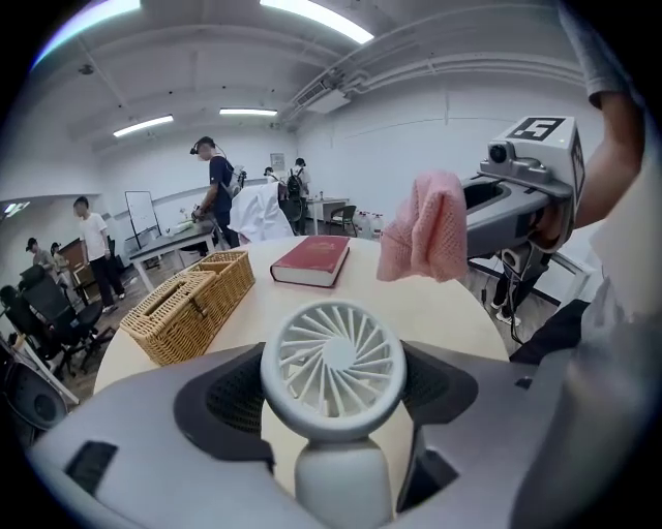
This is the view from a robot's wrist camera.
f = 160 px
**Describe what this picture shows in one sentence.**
A gripper holds a small fan over a round table with a wicker basket and a red book, while another gripper holds a pink cloth and several people stand or sit in the room behind.

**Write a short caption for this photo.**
Grippers holding a fan and a pink cloth

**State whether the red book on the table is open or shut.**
The red book is shut.

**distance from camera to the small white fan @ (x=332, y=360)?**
0.08m

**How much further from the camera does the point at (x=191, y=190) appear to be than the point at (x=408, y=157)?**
0.93m

